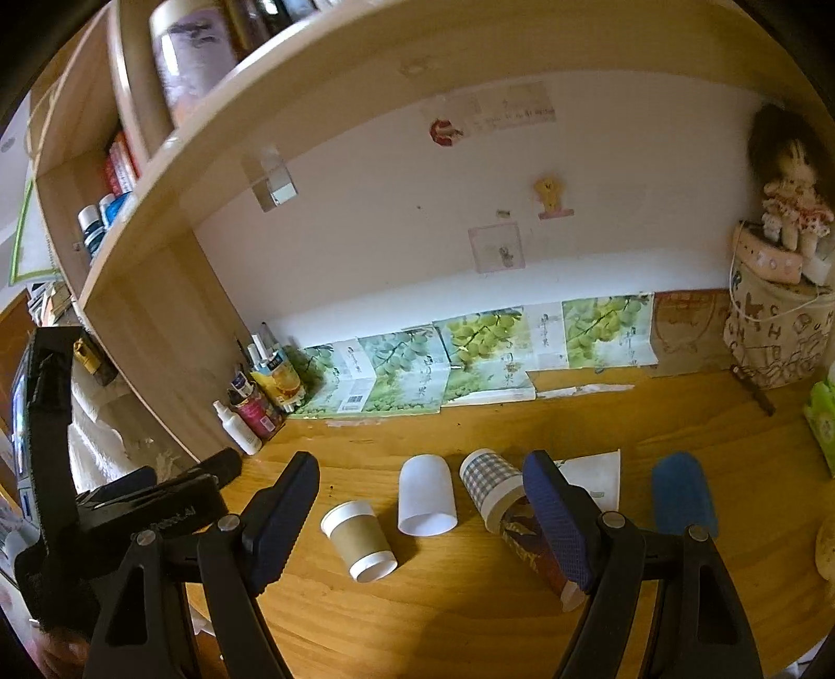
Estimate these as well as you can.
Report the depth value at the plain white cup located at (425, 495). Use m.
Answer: 0.331
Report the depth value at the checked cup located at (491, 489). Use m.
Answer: 0.303
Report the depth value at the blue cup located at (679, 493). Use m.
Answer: 0.216
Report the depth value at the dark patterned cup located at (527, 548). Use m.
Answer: 0.245
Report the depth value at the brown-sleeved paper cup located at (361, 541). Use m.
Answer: 0.306
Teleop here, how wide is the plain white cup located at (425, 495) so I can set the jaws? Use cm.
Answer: 6.4
